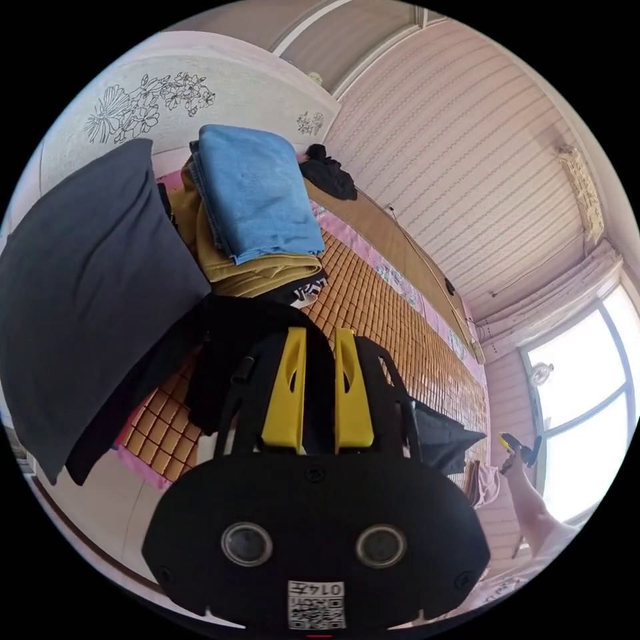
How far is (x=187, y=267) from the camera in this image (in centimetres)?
17.6

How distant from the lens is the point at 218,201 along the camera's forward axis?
197 mm

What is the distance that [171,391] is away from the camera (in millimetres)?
240

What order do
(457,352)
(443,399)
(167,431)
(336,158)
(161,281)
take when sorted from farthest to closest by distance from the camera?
(336,158) → (457,352) → (443,399) → (167,431) → (161,281)

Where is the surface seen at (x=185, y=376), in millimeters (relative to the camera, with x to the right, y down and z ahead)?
(-233, 85, 264)

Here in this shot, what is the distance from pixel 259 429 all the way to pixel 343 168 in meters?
1.934

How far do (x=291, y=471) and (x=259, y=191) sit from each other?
0.330 metres

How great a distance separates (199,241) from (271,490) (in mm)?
306

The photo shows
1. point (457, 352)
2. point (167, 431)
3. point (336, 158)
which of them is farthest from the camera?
point (336, 158)

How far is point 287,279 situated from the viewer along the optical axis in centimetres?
33.1

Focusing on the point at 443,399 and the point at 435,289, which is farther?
the point at 435,289

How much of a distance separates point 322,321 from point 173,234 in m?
0.380

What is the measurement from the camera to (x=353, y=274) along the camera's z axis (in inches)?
26.41

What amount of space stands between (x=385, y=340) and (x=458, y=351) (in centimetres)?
78.3

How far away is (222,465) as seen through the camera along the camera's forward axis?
45mm

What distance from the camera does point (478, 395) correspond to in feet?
3.199

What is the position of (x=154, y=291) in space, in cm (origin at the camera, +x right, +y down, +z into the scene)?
(-17.0, -3.5, 14.3)

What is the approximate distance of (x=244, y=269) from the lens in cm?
25.5

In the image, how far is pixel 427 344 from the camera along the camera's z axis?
774 mm

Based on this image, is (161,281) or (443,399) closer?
(161,281)

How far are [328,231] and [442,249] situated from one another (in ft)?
4.885

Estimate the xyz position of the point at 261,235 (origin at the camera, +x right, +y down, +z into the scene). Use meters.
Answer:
(-0.081, -0.120, 0.224)
